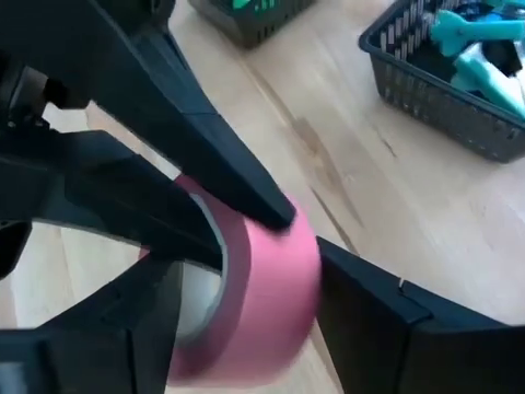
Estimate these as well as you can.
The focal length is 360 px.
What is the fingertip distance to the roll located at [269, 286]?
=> 0.027 metres
